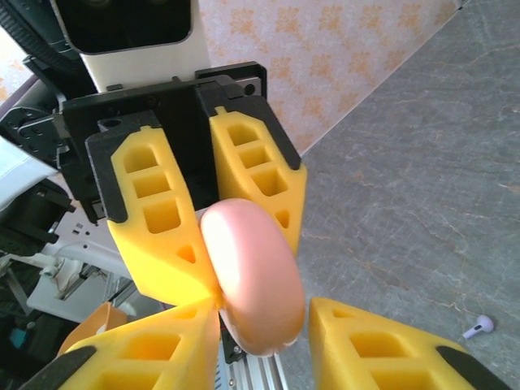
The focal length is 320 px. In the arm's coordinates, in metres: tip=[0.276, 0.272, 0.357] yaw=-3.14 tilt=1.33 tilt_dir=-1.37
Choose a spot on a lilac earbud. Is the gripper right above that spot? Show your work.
Lilac earbud: pixel (484, 322)
Going straight down, the gripper lands at: (264, 311)
Offset right in the picture: about 0.026 m
Offset up in the picture: about 0.100 m (as if seen from straight overhead; perspective puts the point's pixel below the landing spot)
Picture right, in the arm's axes = (cos(yaw), sin(yaw)) = (cos(-3.14), sin(-3.14)) = (-1.000, -0.002)
Picture up, in the arm's axes = (-sin(yaw), cos(yaw)) = (0.002, -1.000)
Move = offset right * picture right + offset up * picture up = 0.026 * (-1.000, -0.002) + 0.100 * (0.002, -1.000) = (-0.026, -0.100) m
Target = tip + move = (0.276, 0.272) + (-0.026, -0.100) = (0.250, 0.172) m
Length of the move = sqrt((-0.026)^2 + (-0.100)^2) = 0.103 m
Lined up (within 0.02 m)? 0.103 >= 0.02, so no
